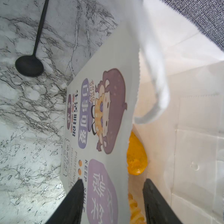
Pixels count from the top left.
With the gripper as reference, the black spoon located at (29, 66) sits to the left.
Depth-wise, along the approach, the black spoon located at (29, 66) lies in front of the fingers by 0.22 m.
